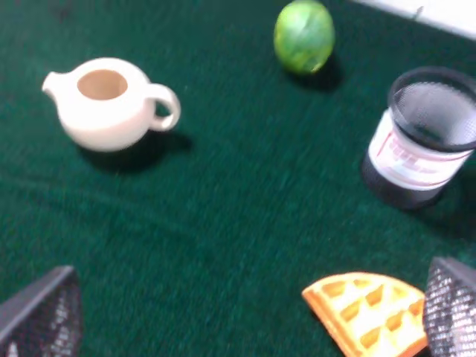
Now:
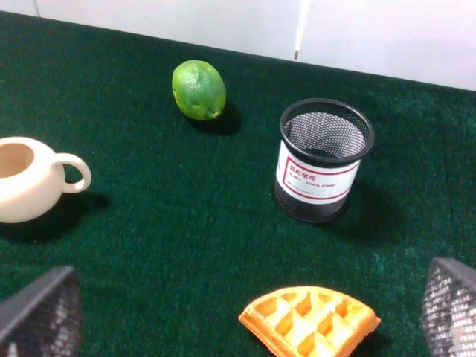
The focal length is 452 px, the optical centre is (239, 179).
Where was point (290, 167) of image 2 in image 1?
[389, 144]
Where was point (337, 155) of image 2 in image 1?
[445, 140]
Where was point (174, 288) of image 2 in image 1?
[241, 247]
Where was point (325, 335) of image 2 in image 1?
[392, 330]
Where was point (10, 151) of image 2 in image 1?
[105, 78]
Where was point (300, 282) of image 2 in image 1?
[373, 269]
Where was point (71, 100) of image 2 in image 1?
[169, 30]
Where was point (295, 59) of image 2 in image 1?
[418, 14]
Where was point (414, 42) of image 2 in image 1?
out of view
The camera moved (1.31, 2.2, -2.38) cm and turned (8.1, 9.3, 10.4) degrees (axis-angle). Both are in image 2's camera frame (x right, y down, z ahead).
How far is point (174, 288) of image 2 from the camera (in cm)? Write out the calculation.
In image 1: (241, 247)
Lens distortion: small
Without the rotation = (241, 247) rotated by (-8.1, -9.3, -10.4) degrees = (185, 320)
Shift in y = 320 − 288 = 32 px
Pixels from centre = 320 − 179 = 141 px
Depth = (focal length × move down − pixels from centre × move ahead) / shift = (452 × 2.2 − 141 × (-2.38)) / 32 = (994.4 − (-335.58)) / 32 = 1329.98 / 32 = 41.6 cm
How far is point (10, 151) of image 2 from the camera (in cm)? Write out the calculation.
In image 1: (105, 78)
Lens distortion: small
Without the rotation = (105, 78) rotated by (-8.1, -9.3, -10.4) degrees = (13, 173)
Shift in y = 173 − 151 = 22 px
Pixels from centre = 173 − 179 = -6 px
Depth = (focal length × move down − pixels from centre × move ahead) / shift = (452 × 2.2 − (-6) × (-2.38)) / 22 = (994.4 − 14.28) / 22 = 980.12 / 22 = 44.6 cm
